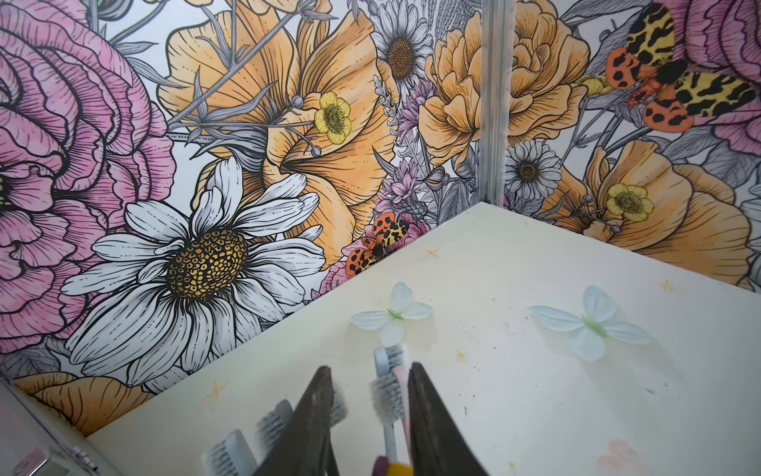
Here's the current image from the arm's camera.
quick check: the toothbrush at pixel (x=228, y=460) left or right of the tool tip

left

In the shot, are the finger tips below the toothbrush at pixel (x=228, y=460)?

no

